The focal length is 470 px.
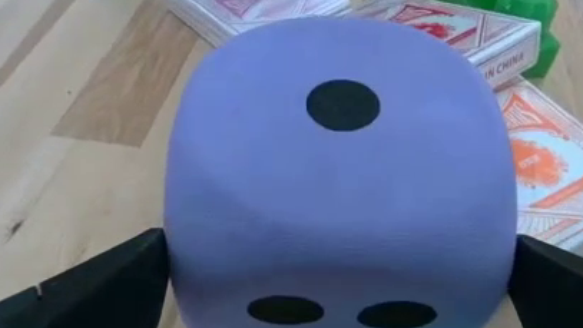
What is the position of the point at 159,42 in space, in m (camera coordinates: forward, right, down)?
(0.263, -0.074, -0.068)

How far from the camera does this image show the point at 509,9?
0.701 feet

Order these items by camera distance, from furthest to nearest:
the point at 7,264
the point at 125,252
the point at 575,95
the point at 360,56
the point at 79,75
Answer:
the point at 79,75 → the point at 575,95 → the point at 7,264 → the point at 360,56 → the point at 125,252

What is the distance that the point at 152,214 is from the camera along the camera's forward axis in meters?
0.19

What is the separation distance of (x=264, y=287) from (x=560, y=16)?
259 millimetres

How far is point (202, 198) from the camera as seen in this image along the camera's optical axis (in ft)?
0.31

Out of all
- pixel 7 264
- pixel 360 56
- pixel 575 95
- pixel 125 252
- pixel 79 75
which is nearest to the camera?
pixel 125 252

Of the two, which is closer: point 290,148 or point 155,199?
point 290,148

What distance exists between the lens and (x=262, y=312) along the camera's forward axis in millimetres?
104

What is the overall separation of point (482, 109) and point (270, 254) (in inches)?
2.24

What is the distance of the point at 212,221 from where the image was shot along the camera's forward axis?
93 millimetres

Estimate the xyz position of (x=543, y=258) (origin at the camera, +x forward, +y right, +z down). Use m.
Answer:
(0.091, 0.050, 0.019)

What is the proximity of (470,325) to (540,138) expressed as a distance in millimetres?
105

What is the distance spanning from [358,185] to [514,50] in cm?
13.6

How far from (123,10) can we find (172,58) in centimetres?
6.0

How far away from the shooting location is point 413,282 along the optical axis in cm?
9.2

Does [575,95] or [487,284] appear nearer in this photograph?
[487,284]

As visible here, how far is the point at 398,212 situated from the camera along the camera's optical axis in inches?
3.51

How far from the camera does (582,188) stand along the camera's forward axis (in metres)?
0.17

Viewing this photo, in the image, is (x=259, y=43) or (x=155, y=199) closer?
(x=259, y=43)

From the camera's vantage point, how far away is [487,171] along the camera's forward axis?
0.311 ft

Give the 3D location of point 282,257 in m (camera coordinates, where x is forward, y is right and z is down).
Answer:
(0.090, -0.002, 0.018)

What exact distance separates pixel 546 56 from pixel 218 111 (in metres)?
0.19
